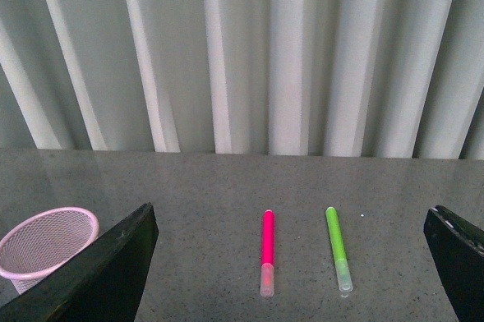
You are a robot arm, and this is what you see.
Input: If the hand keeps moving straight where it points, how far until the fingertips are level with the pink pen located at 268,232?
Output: ~24.9 cm
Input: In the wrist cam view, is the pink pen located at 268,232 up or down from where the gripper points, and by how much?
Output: Down by 26.2 cm
